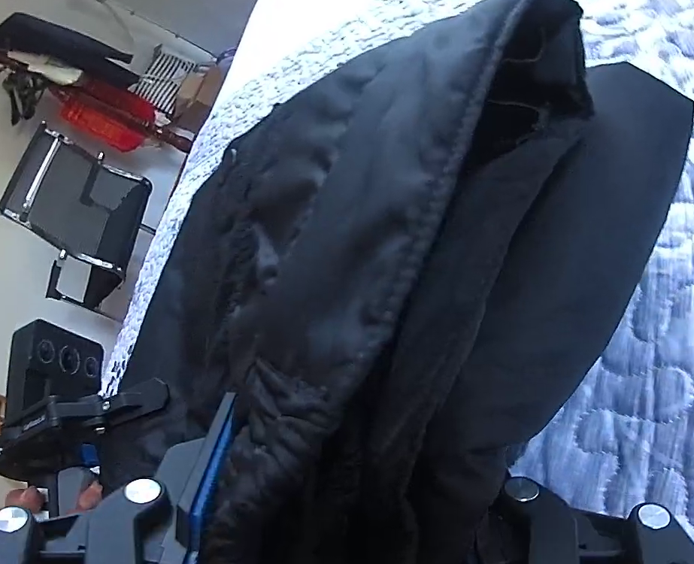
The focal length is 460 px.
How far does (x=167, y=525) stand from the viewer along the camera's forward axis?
0.237 ft

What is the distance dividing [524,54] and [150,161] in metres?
2.590

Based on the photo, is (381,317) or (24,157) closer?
(381,317)

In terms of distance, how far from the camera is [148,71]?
219.2 cm

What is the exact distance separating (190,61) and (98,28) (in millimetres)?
616

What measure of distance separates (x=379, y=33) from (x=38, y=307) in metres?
2.235

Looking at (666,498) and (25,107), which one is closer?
(666,498)

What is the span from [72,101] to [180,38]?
88.6 centimetres

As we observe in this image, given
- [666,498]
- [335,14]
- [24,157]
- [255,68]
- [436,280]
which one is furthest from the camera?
[24,157]

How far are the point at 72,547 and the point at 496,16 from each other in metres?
0.135

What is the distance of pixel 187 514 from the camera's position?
0.245 ft

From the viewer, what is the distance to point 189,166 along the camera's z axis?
84.8 centimetres

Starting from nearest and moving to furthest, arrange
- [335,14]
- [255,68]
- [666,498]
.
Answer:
[666,498] < [335,14] < [255,68]

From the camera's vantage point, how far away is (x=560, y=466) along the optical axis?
153mm

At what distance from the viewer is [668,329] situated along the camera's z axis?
0.140 metres

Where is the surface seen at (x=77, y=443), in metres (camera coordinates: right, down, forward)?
(-0.194, 0.117, 0.279)

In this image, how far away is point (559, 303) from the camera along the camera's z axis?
0.326 feet

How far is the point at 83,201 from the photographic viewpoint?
1835mm

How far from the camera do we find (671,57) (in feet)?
0.550

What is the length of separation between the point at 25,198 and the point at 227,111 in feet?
3.675

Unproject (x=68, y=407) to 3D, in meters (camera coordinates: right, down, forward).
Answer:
(-0.160, 0.073, 0.225)

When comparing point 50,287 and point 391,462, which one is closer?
point 391,462

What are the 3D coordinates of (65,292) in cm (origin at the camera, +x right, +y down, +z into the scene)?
(-132.4, 5.1, 189.6)
